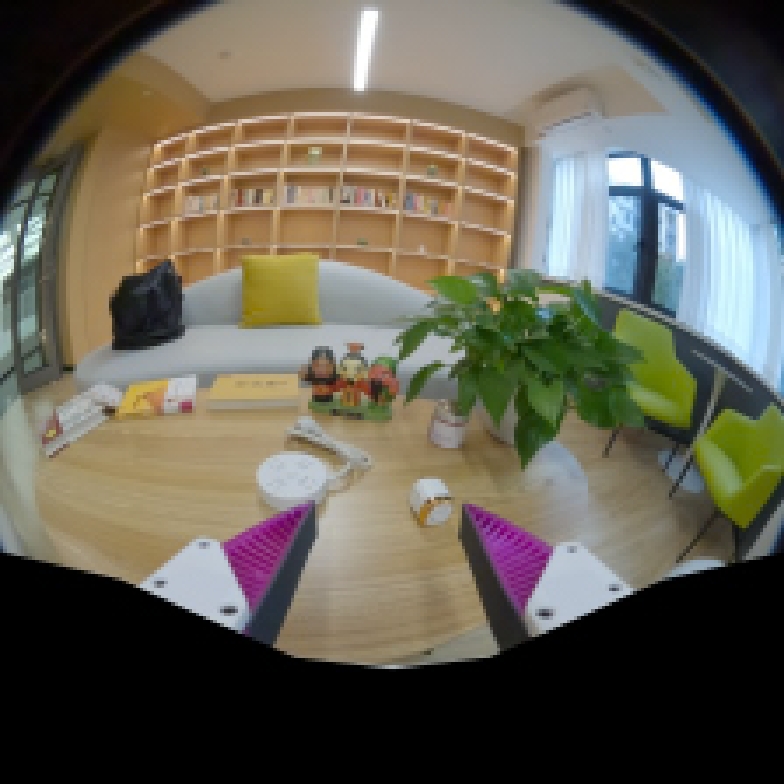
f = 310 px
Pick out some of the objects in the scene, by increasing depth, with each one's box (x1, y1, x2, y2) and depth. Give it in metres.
- small white jar: [410, 480, 452, 525]; 0.365 m
- round white power strip: [256, 452, 329, 511]; 0.391 m
- green potted plant: [396, 270, 644, 469]; 0.411 m
- glass jar: [427, 399, 469, 448]; 0.535 m
- yellow and white book: [116, 374, 196, 420]; 0.536 m
- colorful cartoon figurine: [368, 357, 399, 406]; 0.593 m
- colorful cartoon figurine: [336, 343, 368, 406]; 0.593 m
- colorful cartoon figurine: [298, 346, 336, 402]; 0.599 m
- yellow pillow: [242, 256, 322, 329]; 1.328 m
- light gray sofa: [74, 259, 455, 399]; 1.527 m

